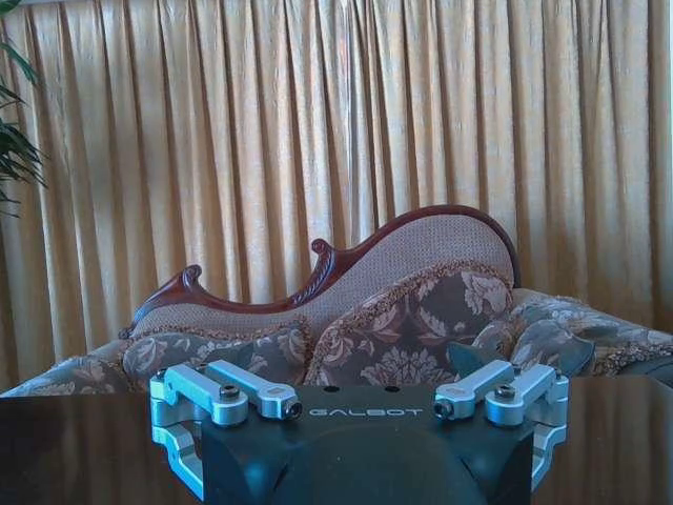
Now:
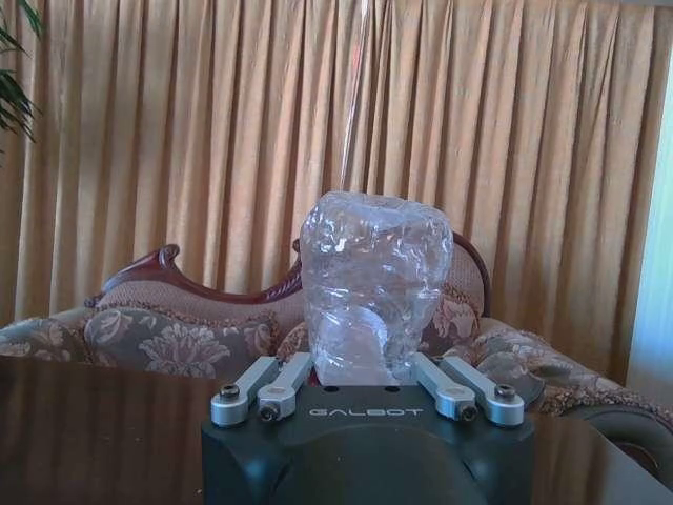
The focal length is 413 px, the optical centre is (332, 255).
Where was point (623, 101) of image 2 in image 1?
[625, 45]
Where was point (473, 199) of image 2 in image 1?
[485, 171]
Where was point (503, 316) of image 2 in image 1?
[534, 284]
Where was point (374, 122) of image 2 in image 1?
[372, 111]
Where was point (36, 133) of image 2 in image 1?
[47, 179]
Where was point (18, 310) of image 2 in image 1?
[57, 352]
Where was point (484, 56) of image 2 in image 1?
[472, 25]
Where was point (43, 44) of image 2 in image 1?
[40, 92]
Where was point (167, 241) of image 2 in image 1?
[188, 263]
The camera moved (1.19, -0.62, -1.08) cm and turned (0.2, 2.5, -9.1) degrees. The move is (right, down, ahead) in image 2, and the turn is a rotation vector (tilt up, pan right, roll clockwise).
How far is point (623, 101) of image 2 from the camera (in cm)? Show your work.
Same point in image 1: (625, 45)
Lens distortion: small
Without the rotation = (625, 45) rotated by (-0.2, -2.5, 9.1) degrees = (626, 99)
Shift in x = 626 − 623 = 3 px, too small to triangulate
Depth ≈ 220.7 cm
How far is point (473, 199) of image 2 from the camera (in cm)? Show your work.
Same point in image 1: (485, 171)
Lens distortion: small
Without the rotation = (485, 171) rotated by (-0.2, -2.5, 9.1) degrees = (476, 197)
Shift in x = 476 − 473 = 3 px, too small to triangulate
Depth ≈ 226.4 cm
